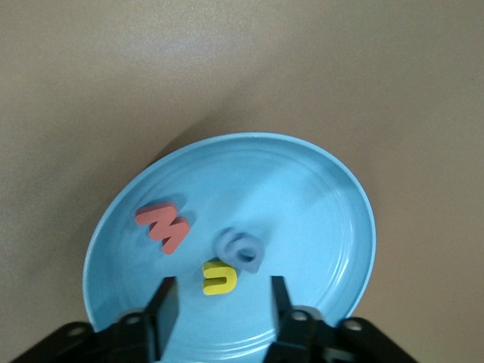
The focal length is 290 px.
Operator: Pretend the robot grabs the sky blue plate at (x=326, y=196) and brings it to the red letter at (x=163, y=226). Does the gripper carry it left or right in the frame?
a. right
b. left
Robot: b.
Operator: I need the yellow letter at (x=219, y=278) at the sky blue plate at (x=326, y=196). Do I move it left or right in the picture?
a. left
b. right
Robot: b.
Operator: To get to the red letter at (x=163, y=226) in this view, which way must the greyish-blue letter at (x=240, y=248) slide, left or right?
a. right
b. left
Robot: b.
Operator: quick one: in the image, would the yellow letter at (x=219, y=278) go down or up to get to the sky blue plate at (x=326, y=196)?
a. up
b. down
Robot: a.
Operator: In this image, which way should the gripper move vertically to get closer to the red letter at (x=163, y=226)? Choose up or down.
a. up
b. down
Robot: a.
